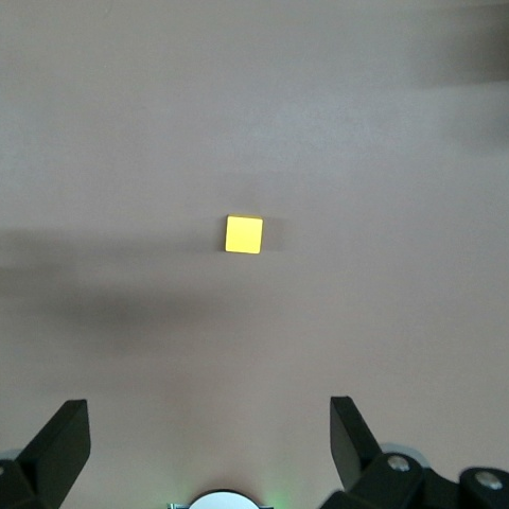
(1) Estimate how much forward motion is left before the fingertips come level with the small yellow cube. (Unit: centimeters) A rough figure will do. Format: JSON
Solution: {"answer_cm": 42}
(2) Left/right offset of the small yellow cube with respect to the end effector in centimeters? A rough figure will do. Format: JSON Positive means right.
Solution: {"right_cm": 3}
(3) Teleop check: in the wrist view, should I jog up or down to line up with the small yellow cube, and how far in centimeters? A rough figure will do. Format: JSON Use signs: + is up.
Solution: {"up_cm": 5}
